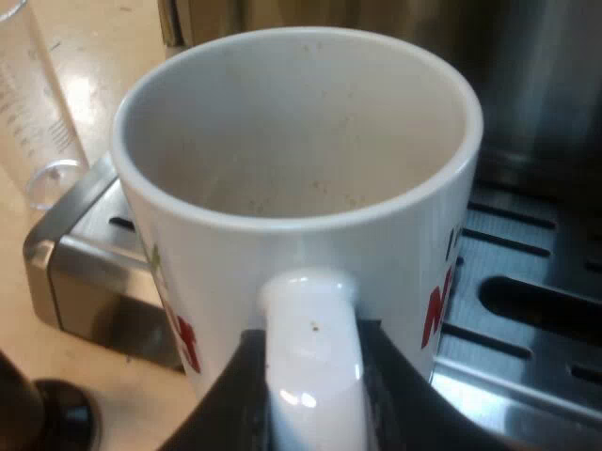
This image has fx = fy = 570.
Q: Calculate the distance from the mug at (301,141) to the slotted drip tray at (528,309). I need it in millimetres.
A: approx. 113 millimetres
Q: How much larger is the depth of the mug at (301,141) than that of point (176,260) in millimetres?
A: approx. 54 millimetres
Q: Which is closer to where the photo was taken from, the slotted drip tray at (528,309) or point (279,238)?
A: point (279,238)
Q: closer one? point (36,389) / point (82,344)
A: point (36,389)
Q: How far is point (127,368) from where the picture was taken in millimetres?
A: approx. 267 millimetres
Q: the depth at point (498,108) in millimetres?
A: approx. 248 millimetres
